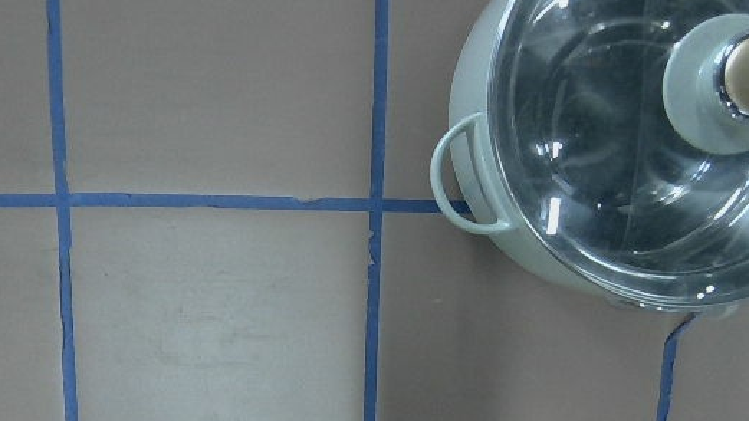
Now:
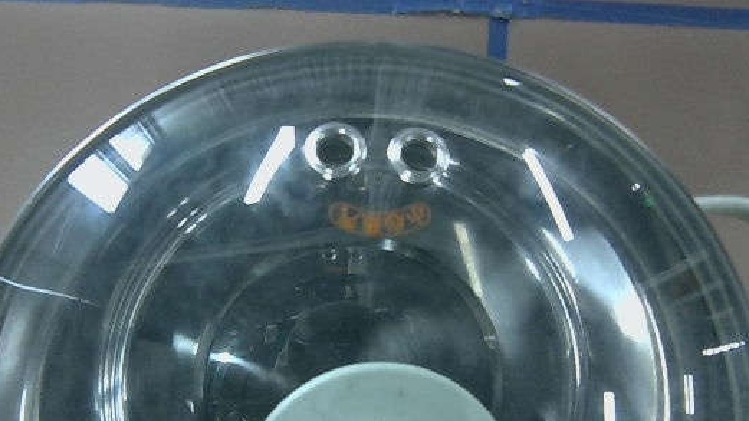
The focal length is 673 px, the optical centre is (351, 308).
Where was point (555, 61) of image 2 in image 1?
out of view
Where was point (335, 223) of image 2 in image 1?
out of view
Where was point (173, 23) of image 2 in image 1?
out of view
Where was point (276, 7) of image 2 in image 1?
out of view
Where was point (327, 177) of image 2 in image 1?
out of view
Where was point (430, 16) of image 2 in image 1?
out of view
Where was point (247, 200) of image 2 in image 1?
out of view
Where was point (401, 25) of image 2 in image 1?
out of view
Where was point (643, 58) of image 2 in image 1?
out of view
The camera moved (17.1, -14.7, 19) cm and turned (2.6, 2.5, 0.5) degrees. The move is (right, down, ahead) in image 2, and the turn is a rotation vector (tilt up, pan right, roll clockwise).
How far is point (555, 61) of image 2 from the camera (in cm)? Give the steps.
Match in image 1: out of view, so can't triangulate
Depth by eye ≈ 31.8 cm
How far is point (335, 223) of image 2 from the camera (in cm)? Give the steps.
Match in image 1: out of view, so can't triangulate
Depth by eye ≈ 15.1 cm
